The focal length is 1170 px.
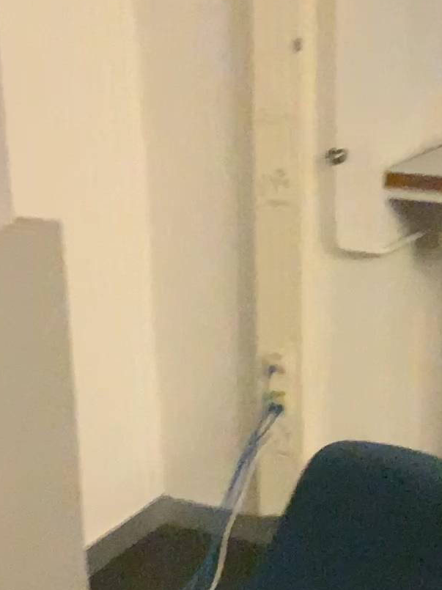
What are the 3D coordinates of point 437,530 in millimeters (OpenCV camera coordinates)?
(206, 225, 1093)

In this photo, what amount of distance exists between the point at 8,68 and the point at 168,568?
4.13 ft

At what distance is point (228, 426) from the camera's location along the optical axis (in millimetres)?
3088

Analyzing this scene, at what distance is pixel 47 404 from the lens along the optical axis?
258cm

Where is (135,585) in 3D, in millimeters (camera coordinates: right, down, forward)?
(-212, 719, 2894)

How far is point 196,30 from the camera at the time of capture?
9.20 feet

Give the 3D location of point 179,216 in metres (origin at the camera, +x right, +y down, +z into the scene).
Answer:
(-0.10, -0.19, 2.93)

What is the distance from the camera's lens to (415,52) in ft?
9.47

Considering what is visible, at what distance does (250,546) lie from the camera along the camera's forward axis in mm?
2866

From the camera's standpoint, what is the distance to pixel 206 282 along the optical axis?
9.75 feet

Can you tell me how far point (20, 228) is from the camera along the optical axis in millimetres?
2473

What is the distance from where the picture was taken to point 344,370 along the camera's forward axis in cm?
285

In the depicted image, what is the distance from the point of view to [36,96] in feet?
8.68
